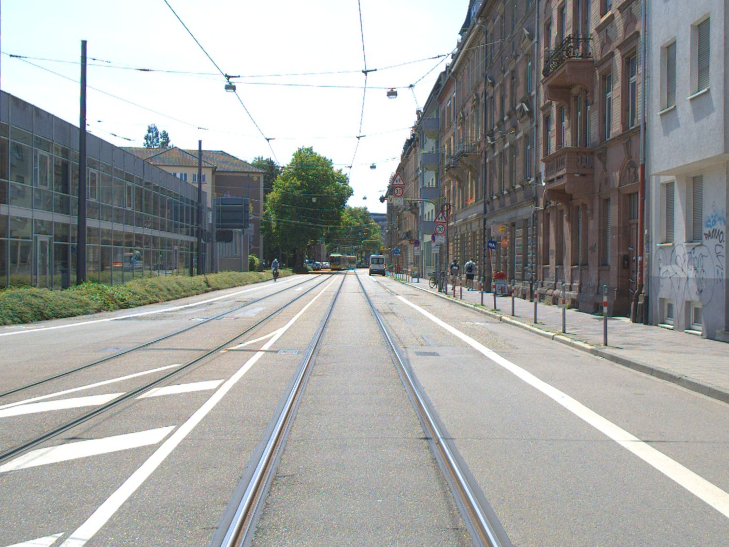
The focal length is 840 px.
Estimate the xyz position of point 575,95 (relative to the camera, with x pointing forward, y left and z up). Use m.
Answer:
(28.24, -7.19, 5.78)

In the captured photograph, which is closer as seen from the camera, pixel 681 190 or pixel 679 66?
pixel 679 66

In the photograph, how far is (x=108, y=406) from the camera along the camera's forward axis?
8.97 meters

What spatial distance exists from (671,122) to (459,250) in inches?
1552

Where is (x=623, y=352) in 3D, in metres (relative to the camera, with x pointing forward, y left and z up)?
(14.57, -4.55, -1.32)

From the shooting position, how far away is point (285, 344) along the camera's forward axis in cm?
1573

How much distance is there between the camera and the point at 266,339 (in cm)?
1676

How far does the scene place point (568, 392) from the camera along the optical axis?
10.3 meters

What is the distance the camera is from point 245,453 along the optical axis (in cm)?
682

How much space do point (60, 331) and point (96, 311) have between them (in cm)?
650

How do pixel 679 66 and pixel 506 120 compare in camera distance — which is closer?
pixel 679 66

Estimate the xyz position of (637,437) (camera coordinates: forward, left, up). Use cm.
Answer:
(761, -251, -144)

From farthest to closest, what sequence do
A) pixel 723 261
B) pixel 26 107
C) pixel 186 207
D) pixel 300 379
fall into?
pixel 186 207 > pixel 26 107 > pixel 723 261 > pixel 300 379

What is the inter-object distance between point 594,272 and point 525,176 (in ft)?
36.7

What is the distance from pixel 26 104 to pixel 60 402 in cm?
2601

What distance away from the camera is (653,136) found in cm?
1894

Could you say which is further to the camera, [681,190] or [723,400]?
[681,190]

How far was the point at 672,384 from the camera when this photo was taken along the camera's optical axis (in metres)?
11.2

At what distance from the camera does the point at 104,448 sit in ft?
22.1

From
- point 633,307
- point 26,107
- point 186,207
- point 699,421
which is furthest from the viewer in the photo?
point 186,207

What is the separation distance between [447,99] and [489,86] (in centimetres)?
2021

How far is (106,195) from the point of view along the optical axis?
4324 cm

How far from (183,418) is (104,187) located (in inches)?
1454
